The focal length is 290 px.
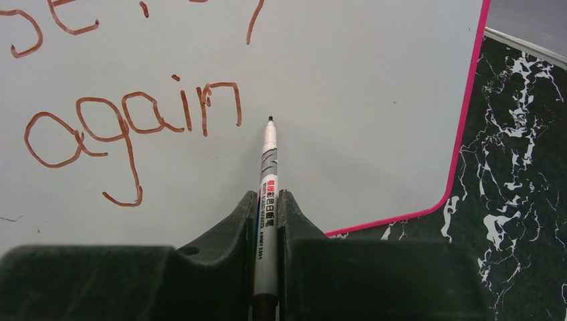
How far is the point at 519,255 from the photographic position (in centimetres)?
31.6

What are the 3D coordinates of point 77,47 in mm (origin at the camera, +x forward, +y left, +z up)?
(174, 125, 71)

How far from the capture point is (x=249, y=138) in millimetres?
219

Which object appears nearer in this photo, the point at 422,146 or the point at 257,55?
the point at 257,55

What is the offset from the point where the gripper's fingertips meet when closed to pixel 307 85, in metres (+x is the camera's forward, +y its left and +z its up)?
(0.053, -0.024, 0.072)

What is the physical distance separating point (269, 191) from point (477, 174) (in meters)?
0.317

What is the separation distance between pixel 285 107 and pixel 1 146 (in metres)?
0.190

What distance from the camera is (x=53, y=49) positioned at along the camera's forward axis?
0.561ft

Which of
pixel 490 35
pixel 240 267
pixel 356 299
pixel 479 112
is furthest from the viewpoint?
pixel 490 35

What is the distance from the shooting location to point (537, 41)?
0.438 meters

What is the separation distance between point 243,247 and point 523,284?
0.361 metres

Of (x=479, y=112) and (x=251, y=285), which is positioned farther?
(x=479, y=112)

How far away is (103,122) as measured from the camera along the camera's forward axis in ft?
0.640

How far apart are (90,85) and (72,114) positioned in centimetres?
2.4

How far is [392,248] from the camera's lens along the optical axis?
0.111 feet

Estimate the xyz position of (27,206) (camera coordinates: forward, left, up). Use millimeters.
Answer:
(211, 189, -31)

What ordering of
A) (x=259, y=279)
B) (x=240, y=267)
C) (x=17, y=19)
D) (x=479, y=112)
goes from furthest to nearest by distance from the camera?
(x=479, y=112)
(x=17, y=19)
(x=259, y=279)
(x=240, y=267)

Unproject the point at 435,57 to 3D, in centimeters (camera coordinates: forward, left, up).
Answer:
(19.6, -10.3, 7.2)

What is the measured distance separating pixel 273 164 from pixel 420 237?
0.756 feet

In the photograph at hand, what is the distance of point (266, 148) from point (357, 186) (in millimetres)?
104

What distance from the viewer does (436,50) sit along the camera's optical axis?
19.4cm

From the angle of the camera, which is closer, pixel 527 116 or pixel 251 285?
pixel 251 285

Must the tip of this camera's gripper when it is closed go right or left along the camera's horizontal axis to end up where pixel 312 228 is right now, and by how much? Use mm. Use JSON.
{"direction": "right", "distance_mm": 17}

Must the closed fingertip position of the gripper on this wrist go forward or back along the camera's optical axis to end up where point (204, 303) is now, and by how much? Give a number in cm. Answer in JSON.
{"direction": "back", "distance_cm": 9.5}

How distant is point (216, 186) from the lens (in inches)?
9.32

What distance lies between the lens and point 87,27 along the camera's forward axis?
0.552 ft

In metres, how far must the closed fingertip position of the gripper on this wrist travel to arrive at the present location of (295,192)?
0.097
